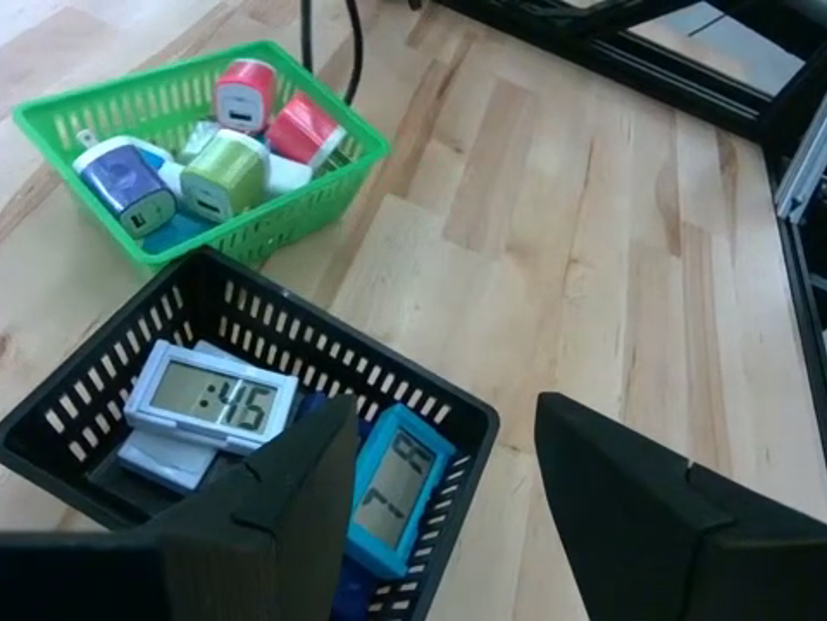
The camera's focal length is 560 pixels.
The arm brings its fingertips to the green basket at pixel (150, 104) by translating the gripper 150 mm to the left, 61 mm up and 233 mm forward.
Seen from the camera, the black basket at pixel (209, 301) lies at a depth of 258 mm.
Relative to the end effector, the black basket at pixel (209, 301) falls on the left.
